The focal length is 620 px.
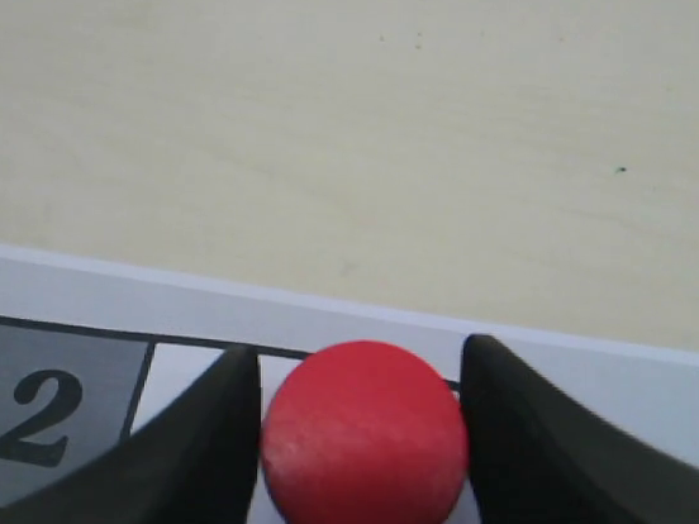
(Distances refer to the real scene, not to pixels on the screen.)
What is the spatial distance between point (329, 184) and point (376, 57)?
4.9 centimetres

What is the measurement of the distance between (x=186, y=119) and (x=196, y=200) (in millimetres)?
29

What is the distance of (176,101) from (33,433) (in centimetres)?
10.4

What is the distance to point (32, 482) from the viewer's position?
0.500 ft

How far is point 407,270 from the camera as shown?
17.1cm

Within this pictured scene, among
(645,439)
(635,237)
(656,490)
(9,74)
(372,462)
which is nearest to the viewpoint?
(656,490)

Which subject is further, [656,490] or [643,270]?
[643,270]

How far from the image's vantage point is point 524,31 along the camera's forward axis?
0.203 metres

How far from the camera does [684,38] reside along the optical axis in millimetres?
200

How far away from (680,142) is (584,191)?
34mm

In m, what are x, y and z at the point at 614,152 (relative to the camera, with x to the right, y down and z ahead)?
(0.077, -0.032, 0.184)

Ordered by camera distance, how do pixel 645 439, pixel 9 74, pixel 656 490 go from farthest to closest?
1. pixel 9 74
2. pixel 645 439
3. pixel 656 490

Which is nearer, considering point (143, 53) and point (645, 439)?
point (645, 439)

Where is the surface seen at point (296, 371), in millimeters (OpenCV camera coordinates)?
(-9, 19, 108)

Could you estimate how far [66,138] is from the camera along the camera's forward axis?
0.625 feet

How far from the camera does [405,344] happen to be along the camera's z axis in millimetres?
163

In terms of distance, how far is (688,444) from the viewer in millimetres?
152

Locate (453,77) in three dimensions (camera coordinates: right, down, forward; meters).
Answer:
(0.033, -0.058, 0.196)

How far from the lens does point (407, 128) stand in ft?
0.621

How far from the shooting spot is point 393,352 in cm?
10.7

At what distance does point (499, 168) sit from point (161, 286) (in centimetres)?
10.2

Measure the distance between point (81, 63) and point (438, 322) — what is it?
0.142m

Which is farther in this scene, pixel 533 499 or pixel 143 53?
pixel 143 53
